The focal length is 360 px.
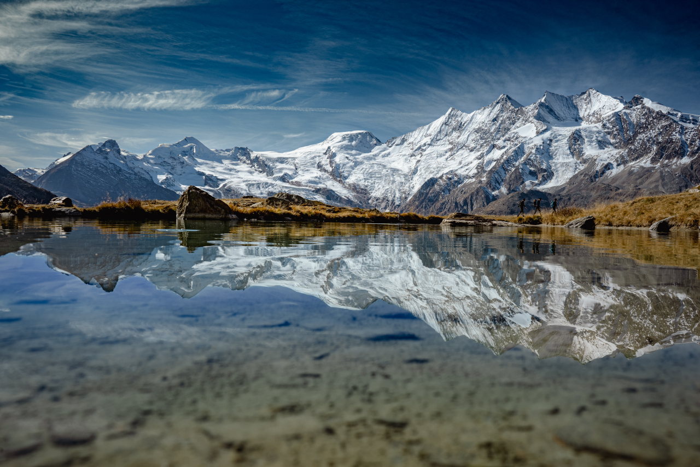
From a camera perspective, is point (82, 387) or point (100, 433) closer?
point (100, 433)

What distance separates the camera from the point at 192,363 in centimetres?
238

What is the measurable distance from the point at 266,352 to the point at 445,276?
3611 millimetres

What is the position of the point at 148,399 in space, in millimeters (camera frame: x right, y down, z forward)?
(-1063, 874, 1924)

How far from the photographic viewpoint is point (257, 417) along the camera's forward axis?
70.2 inches

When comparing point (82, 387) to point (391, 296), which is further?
point (391, 296)

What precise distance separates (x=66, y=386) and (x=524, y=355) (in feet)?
9.47

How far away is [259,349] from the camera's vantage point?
8.63 ft

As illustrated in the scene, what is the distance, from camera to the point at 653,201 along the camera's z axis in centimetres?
3078

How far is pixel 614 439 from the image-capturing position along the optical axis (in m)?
1.64

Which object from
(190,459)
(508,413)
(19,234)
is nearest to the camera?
(190,459)

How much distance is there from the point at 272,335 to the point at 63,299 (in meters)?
2.56

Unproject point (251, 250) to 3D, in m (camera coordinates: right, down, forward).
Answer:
(-2.27, 0.39, 8.44)

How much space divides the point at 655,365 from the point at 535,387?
100 centimetres

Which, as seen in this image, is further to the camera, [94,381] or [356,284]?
[356,284]

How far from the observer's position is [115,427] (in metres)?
1.68

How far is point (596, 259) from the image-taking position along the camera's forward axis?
7.75 meters

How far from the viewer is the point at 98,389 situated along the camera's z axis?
201cm

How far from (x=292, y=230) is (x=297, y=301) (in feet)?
48.9

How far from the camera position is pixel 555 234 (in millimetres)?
18766

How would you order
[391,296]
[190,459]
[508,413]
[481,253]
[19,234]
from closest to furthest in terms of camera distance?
[190,459] → [508,413] → [391,296] → [481,253] → [19,234]

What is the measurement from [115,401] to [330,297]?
99.6 inches

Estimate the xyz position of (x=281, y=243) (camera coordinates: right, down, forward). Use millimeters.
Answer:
(-1960, 283, 10500)
